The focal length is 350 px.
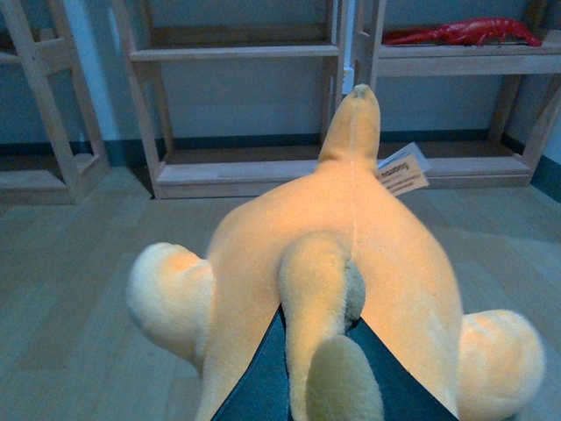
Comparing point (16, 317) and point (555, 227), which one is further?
point (555, 227)

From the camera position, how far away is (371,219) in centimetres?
14.8

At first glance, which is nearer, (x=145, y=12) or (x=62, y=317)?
(x=62, y=317)

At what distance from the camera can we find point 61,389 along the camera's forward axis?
645 millimetres

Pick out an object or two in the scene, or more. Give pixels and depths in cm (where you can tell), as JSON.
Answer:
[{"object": "wood floor", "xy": [79, 263], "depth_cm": 93.1}, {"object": "yellow plush", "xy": [351, 228], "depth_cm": 14.0}, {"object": "shelves", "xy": [237, 53]}]

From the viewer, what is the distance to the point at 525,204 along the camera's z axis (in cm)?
116.5

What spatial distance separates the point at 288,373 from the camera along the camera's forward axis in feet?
0.23

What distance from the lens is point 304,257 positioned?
0.08m

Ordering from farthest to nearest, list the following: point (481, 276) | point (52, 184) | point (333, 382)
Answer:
point (52, 184)
point (481, 276)
point (333, 382)

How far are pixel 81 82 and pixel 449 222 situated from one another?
1296 millimetres

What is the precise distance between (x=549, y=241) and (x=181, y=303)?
118.5 cm

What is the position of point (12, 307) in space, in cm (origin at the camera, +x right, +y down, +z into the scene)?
(-62.5, 21.8, 80.6)

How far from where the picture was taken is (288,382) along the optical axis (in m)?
0.07

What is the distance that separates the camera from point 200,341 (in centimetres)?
13.1

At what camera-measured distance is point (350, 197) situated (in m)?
0.16

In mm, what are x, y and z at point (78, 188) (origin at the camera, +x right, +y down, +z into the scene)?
(-684, -87, 1173)

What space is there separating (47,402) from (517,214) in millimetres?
1327

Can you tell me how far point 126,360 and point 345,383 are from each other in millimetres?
752
